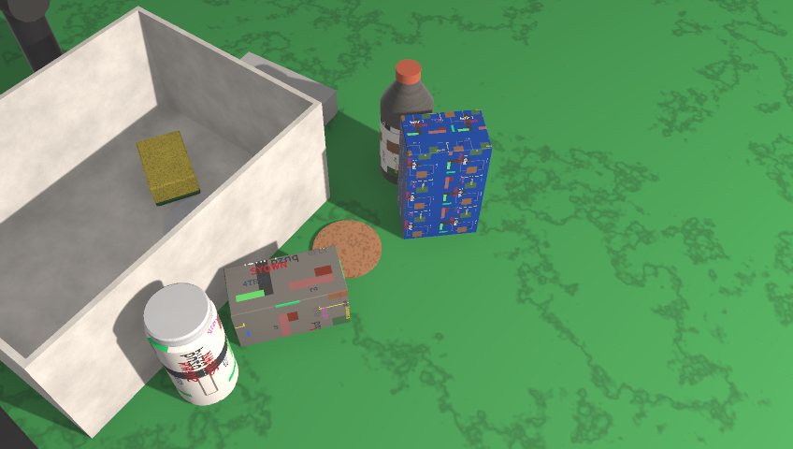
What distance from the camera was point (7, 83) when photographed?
103.1cm

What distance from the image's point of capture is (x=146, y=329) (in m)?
0.625

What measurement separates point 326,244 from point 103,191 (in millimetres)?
312

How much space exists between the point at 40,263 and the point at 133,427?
0.258m

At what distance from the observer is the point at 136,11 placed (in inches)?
34.23

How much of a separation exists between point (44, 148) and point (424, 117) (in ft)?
1.561

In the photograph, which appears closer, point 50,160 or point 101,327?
point 101,327

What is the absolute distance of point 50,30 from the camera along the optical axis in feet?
3.010

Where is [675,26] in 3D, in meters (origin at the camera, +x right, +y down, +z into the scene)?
(0.467, -0.331, 1.145)

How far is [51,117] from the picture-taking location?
0.840m

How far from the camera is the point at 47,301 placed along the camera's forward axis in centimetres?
80.7

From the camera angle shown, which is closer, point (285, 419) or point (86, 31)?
point (285, 419)

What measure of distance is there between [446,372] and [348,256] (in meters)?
0.191

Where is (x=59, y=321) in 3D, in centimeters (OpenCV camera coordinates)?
(-39.0, 11.2, 79.2)

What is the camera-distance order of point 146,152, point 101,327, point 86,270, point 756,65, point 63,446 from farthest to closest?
point 756,65, point 146,152, point 86,270, point 63,446, point 101,327

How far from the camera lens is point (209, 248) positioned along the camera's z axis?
28.70 inches

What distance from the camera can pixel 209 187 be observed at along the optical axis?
0.915m
